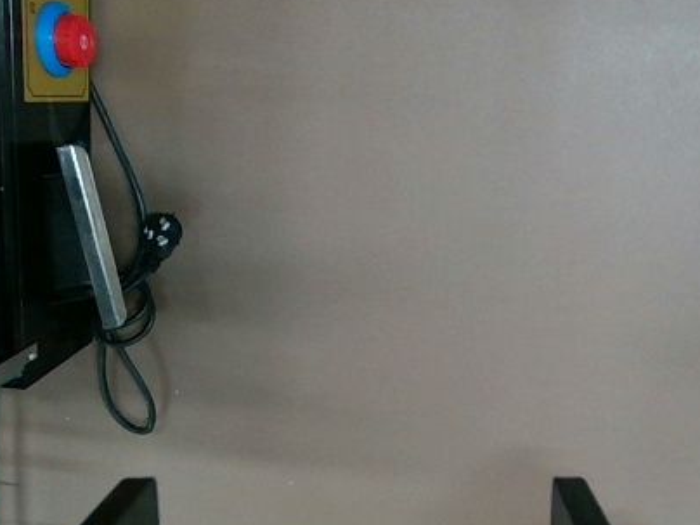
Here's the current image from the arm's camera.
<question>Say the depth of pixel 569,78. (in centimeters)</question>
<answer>around 56.1 centimeters</answer>
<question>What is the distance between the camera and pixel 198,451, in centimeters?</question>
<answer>around 69.5 centimeters</answer>
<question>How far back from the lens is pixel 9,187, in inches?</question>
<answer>around 19.8 inches</answer>
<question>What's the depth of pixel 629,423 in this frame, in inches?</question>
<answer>around 24.7 inches</answer>
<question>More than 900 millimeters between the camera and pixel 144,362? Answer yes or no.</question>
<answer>no</answer>
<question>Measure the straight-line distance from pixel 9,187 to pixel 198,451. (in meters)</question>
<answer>around 0.322 meters</answer>
